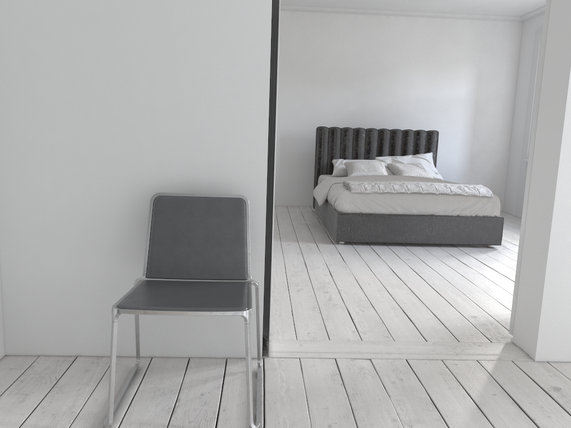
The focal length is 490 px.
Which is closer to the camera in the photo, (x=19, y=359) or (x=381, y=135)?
(x=19, y=359)

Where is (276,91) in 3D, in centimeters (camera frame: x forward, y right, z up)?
(224, -4, 55)

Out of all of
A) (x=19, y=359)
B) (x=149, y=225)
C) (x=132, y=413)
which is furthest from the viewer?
(x=19, y=359)

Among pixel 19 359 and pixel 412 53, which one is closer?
pixel 19 359

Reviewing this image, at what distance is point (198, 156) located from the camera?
86.5 inches

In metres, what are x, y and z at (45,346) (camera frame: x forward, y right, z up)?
(2.31, -1.12, -0.63)

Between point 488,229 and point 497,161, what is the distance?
9.45 feet

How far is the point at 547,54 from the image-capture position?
2388 mm

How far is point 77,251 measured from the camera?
2241mm

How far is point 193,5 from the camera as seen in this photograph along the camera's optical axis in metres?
2.10

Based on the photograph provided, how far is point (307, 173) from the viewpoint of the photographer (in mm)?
7241

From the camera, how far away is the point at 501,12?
6.77 metres

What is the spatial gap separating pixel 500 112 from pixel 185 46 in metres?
6.27

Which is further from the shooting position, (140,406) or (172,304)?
(140,406)

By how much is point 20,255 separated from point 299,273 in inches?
81.2

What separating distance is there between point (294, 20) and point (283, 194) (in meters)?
2.44

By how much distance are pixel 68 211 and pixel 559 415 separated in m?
2.22

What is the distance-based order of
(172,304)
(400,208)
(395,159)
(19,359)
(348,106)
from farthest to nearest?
(348,106)
(395,159)
(400,208)
(19,359)
(172,304)

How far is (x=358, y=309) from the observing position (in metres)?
3.06

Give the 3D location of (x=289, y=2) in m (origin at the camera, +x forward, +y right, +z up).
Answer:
(6.63, 0.05, 2.82)

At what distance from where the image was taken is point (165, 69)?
2.13 m

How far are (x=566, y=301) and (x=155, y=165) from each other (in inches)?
80.6

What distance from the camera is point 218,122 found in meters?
2.18
